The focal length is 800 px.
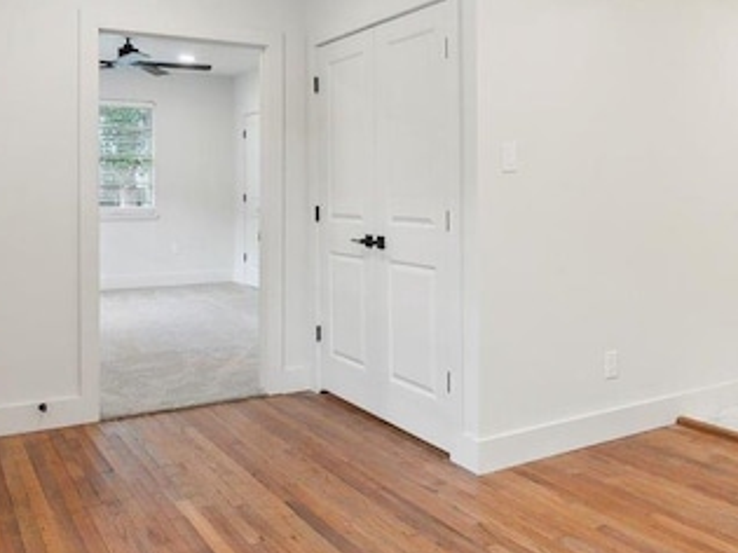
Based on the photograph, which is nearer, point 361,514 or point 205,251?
point 361,514

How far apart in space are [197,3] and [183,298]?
481 cm

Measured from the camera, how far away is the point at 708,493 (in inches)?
125

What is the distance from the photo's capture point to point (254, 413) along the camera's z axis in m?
4.48

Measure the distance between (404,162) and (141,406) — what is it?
205 cm

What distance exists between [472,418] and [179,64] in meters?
6.23

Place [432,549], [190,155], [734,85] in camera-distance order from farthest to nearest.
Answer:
[190,155]
[734,85]
[432,549]

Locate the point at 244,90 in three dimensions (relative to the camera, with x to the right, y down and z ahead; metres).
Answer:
(-1.50, -2.29, 9.77)

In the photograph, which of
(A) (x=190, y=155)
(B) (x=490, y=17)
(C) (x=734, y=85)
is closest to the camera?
(B) (x=490, y=17)

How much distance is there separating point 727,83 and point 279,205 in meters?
2.65

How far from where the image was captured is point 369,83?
417cm

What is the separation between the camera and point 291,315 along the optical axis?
16.1 ft

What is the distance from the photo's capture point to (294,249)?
16.0ft

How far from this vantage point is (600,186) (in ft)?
12.2

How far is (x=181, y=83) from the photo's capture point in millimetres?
9825

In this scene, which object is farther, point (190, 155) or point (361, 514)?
point (190, 155)

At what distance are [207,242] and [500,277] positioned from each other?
7193mm

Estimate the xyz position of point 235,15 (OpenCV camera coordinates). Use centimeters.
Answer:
(-77, -152, 459)

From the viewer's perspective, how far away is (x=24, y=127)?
4148 mm

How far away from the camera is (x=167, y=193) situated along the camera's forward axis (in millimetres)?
9916

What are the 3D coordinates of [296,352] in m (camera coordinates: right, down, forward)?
(-0.42, 0.44, 4.92)

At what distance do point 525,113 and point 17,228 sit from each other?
2.58 m

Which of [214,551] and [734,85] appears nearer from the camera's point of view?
[214,551]
